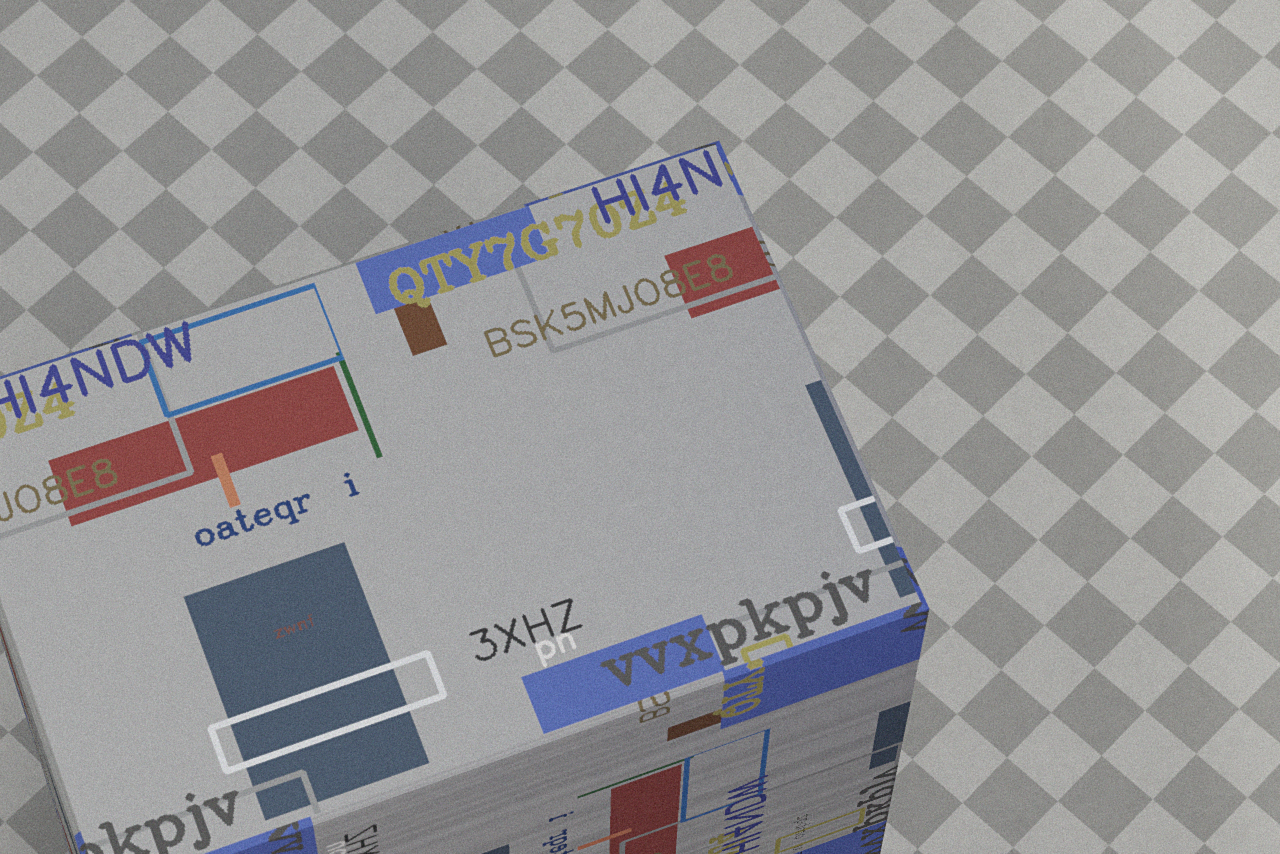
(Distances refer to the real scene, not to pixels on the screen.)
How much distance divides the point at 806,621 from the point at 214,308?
0.077 m

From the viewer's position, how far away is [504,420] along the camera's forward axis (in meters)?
0.462

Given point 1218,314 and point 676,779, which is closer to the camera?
point 676,779

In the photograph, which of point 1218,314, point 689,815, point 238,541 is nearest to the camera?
point 238,541

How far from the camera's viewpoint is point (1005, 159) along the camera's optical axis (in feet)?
2.192

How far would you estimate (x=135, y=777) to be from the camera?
17.45 inches

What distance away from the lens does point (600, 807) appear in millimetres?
471

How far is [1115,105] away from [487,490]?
24.2cm

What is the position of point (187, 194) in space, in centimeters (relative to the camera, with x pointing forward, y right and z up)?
(66.3, -7.3, 3.7)

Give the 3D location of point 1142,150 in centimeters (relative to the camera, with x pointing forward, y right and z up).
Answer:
(66.9, 8.2, 4.5)

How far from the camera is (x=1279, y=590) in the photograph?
636 millimetres

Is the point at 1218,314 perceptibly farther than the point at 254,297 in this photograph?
Yes

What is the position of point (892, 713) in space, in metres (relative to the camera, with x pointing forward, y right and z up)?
(0.480, 0.029, -0.033)

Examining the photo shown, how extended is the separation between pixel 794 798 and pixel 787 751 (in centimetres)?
1.7

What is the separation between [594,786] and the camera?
1.523ft

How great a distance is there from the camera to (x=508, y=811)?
46.1 centimetres

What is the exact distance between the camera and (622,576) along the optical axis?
45.4 centimetres

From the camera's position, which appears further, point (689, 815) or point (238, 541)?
point (689, 815)

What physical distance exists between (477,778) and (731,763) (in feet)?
0.127

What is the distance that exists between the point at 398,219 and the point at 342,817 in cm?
23.1

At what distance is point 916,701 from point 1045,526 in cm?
3.6

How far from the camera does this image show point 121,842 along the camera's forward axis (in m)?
0.440

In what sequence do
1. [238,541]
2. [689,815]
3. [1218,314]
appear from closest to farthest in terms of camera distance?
[238,541] < [689,815] < [1218,314]
